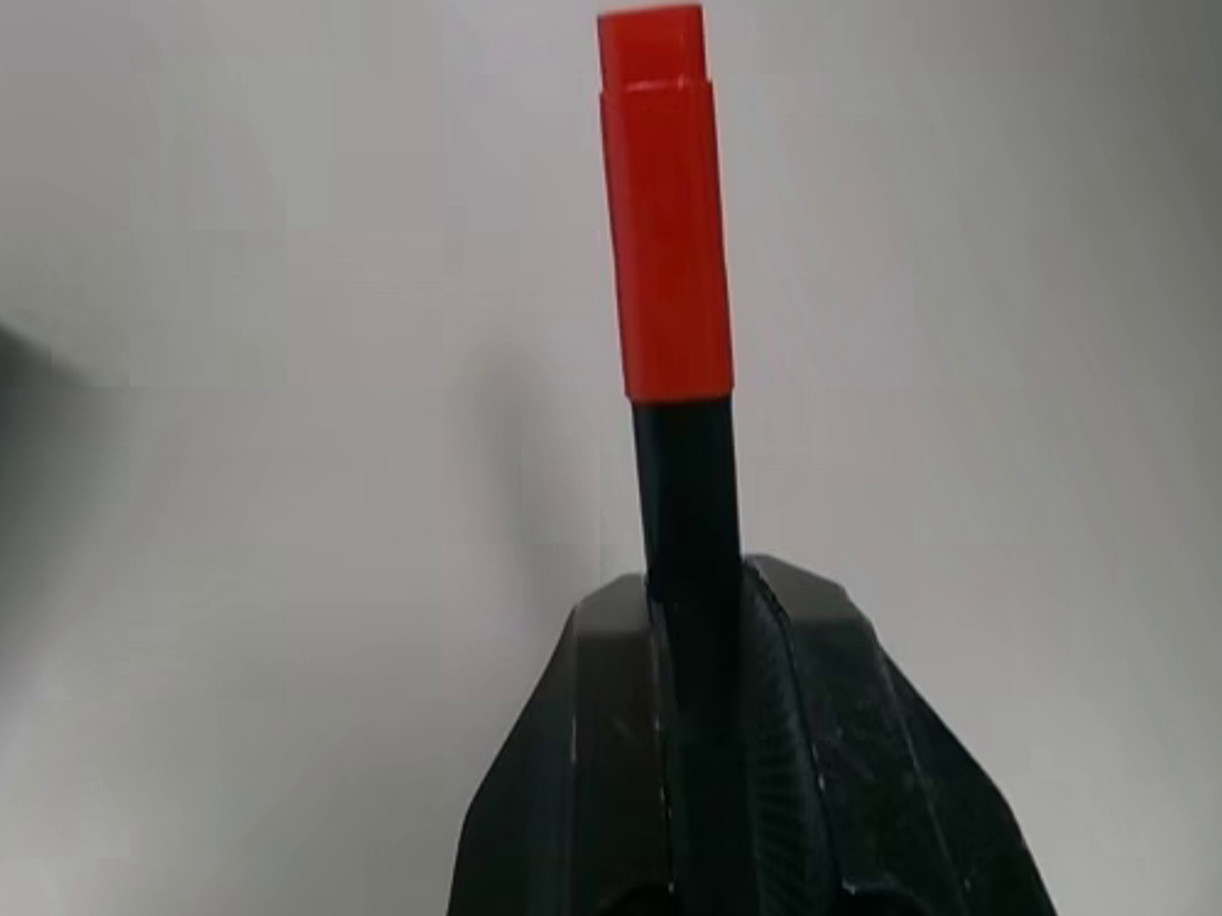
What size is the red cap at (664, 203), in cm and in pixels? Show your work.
True size ≈ 3.2 cm
Edge pixels: (650, 10), (680, 401)
Size in pixels = √((680 − 650)² + (401 − 10)²) = 392 px
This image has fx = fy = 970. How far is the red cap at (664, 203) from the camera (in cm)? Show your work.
Distance from the camera = focal length × true size / size in pixels = 970 × 3.2 / 392 = 7.9 cm
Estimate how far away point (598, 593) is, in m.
0.090
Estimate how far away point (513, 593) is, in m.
0.150
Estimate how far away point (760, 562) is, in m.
0.092
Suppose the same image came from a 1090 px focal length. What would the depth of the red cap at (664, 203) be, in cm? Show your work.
Distance from the camera = focal length × true size / size in pixels = 1090 × 3.2 / 392 = 8.9 cm
